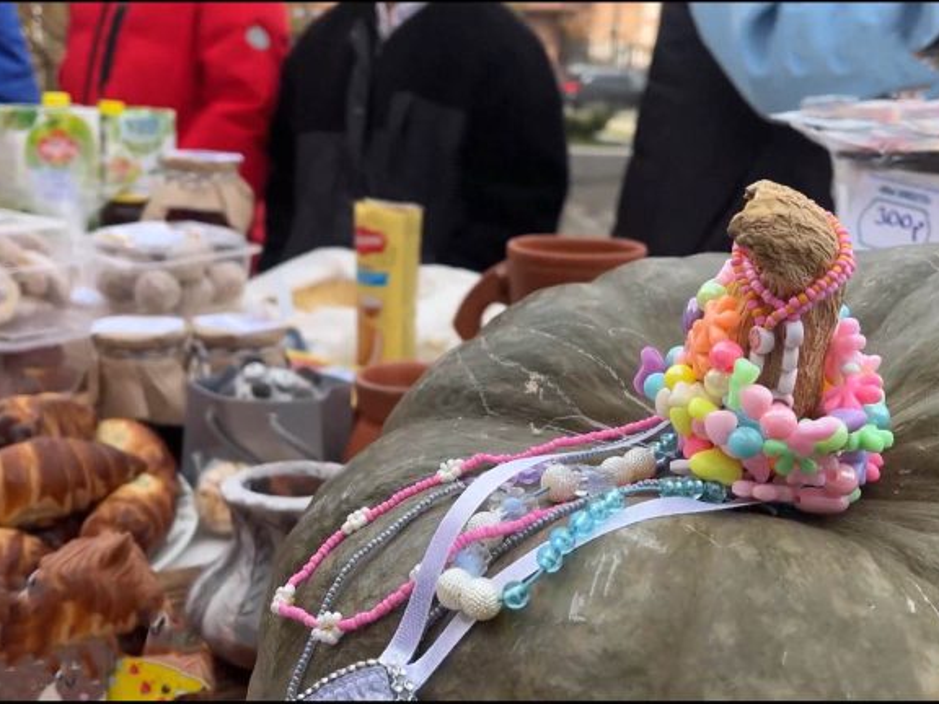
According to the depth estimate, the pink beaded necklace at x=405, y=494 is 662 millimeters from the camera.
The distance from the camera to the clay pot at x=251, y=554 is 824 millimeters.
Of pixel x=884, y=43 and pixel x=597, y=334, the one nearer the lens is pixel x=597, y=334.
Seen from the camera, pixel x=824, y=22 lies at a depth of 1265 millimeters.
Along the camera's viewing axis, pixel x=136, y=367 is 1018 millimeters out.
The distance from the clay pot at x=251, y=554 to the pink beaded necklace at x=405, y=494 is 183 millimeters.
